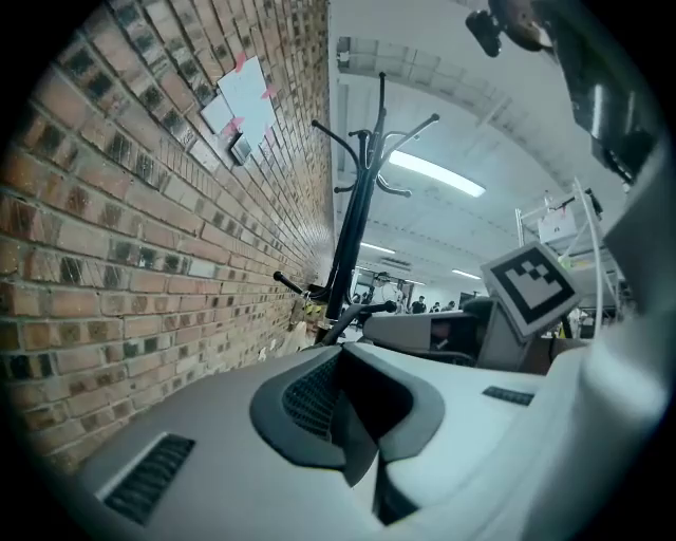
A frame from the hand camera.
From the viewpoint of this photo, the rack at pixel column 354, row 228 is 34.2 cm away.
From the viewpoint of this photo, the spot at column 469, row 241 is 316.2 cm away.
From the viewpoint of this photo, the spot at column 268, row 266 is 93.2 cm away.
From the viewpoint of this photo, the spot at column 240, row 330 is 74.6 cm away.
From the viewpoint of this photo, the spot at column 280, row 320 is 144.6 cm away.
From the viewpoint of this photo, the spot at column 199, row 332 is 44.5 cm away.
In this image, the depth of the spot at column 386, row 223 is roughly 368.3 cm.
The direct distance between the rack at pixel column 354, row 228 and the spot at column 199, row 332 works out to 63.4 cm.
